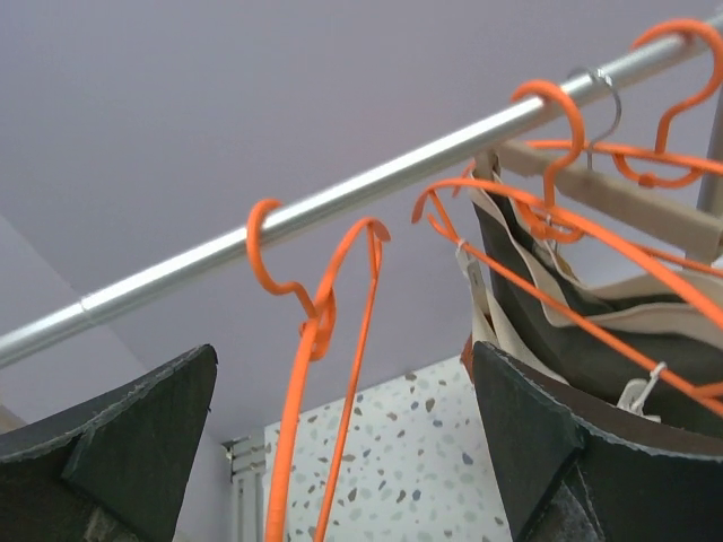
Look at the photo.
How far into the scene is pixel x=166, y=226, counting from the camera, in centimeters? 52.6
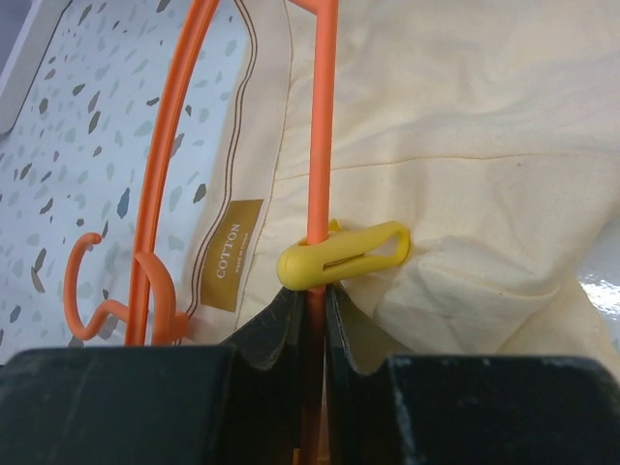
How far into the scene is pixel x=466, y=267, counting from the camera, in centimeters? 10.7
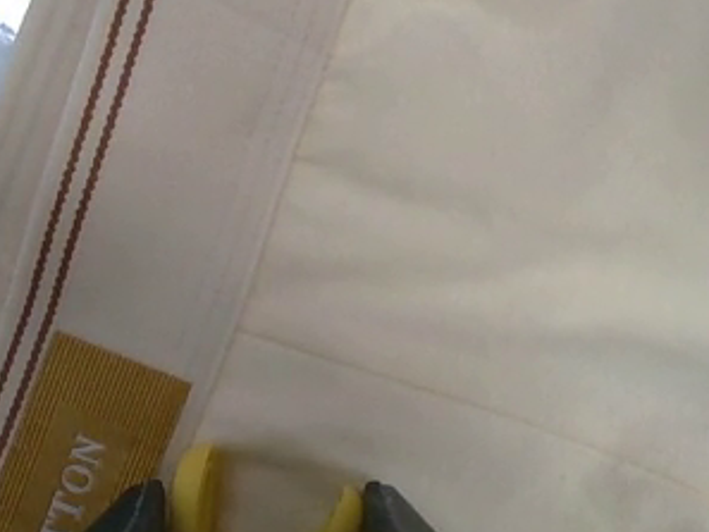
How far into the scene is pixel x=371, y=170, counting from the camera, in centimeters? 15.2
